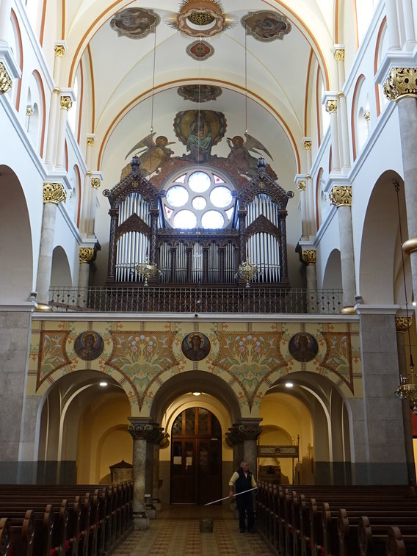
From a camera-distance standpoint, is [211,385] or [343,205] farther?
[211,385]

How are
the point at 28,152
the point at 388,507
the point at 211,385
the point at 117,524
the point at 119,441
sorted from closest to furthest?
the point at 388,507 → the point at 117,524 → the point at 28,152 → the point at 211,385 → the point at 119,441

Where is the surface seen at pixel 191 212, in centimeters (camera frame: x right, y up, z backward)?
(-65, 259, -2806)

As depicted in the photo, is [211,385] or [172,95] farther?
[172,95]

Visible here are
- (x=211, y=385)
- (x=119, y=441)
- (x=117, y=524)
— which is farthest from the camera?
(x=119, y=441)

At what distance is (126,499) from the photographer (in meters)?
15.5

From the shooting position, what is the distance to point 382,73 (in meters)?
13.2

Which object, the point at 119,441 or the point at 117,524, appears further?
the point at 119,441

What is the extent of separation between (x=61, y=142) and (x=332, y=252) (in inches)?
336

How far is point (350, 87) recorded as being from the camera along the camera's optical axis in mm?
18370

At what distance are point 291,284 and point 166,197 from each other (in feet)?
22.0

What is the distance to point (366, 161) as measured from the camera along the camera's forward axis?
16.6 meters

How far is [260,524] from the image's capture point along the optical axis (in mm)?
15348

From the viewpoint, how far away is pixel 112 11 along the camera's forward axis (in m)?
20.2

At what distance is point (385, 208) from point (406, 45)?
177 inches

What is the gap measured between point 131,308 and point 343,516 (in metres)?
16.2

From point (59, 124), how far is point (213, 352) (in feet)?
24.5

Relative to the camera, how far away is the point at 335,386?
17.9 meters

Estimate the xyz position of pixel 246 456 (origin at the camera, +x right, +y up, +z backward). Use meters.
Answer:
(0.95, -4.46, -18.05)

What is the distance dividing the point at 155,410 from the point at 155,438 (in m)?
0.80

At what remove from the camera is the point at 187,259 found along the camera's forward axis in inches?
983

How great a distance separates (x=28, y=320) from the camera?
17654 millimetres

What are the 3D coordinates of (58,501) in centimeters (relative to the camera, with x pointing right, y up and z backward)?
(-201, -298, -969)
